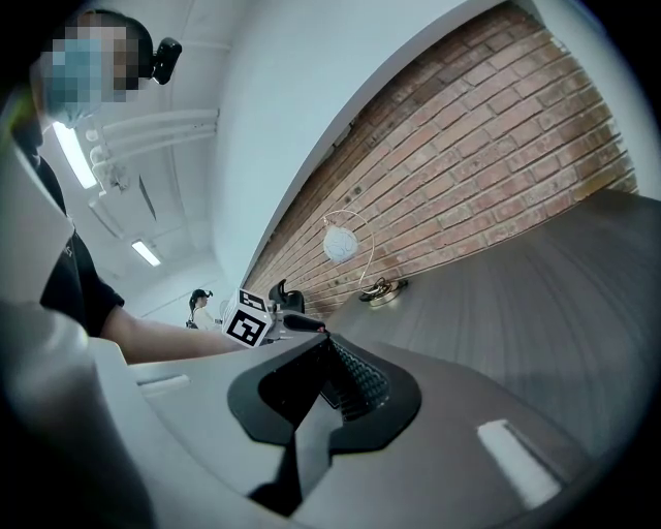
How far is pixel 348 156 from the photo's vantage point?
2.000 feet

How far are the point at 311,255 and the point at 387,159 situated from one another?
0.736m

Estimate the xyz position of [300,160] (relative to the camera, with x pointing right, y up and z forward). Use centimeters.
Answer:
(-14.3, 43.9, 62.1)

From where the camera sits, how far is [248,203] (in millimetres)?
1116

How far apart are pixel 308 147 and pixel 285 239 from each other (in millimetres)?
750

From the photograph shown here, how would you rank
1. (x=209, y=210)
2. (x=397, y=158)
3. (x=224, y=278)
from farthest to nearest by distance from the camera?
(x=224, y=278)
(x=209, y=210)
(x=397, y=158)

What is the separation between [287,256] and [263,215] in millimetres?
402

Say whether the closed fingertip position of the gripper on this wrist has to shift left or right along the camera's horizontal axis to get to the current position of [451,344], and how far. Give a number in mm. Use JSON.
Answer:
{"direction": "right", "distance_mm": 225}

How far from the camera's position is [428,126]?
0.376 metres

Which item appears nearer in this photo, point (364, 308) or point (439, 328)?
point (439, 328)

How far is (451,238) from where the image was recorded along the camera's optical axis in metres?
0.478

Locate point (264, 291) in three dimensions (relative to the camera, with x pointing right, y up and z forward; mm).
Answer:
(-976, -476, 2138)

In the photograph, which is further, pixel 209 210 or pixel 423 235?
pixel 209 210

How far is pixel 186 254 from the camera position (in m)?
3.147

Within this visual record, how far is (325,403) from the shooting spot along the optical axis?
10.00 inches

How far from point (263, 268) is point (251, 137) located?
53.18 inches

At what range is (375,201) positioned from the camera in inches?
24.53

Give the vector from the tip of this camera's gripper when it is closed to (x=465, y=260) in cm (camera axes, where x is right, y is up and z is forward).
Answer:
(46.1, 4.7, 33.0)

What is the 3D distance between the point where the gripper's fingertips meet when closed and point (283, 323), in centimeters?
20.8

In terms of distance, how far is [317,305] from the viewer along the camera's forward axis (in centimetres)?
126.6

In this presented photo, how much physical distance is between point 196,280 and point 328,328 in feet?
13.860

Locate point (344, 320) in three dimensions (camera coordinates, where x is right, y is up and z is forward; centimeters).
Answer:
(5.1, -25.5, 61.8)

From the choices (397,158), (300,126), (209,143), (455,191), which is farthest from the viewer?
(209,143)

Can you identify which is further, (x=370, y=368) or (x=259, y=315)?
(x=259, y=315)

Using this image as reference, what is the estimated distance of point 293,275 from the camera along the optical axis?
52.18 inches

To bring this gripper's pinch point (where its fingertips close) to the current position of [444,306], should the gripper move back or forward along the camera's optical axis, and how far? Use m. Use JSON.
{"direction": "forward", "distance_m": 0.222}

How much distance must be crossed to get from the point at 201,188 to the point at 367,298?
2.946 meters
